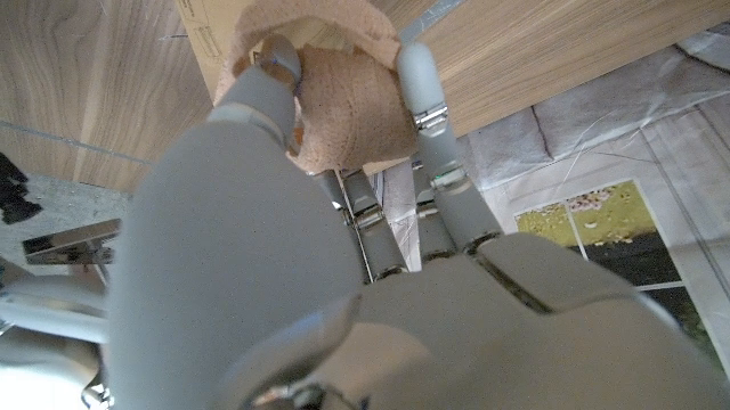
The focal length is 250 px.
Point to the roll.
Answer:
(341, 108)

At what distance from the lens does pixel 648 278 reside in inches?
11.83

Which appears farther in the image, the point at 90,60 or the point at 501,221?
the point at 501,221

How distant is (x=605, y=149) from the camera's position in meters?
0.36

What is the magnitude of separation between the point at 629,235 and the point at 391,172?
1.443ft

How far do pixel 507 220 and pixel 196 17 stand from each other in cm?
48.7

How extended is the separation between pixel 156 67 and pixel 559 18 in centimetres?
52.0

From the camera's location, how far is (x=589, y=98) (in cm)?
39.7

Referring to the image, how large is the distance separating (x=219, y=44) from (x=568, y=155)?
48.7 centimetres

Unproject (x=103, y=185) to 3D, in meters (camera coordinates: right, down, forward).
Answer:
(-0.654, -0.062, 0.647)

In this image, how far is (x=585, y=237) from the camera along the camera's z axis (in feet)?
1.17

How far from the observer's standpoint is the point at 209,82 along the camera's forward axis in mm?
283

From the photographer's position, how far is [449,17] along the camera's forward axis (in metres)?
0.30

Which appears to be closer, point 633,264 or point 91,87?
point 633,264

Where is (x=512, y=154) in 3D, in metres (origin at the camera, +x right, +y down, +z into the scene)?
(0.275, -0.095, 0.456)

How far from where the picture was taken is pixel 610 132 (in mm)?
364

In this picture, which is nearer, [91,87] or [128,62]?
[128,62]

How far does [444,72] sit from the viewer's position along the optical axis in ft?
1.23
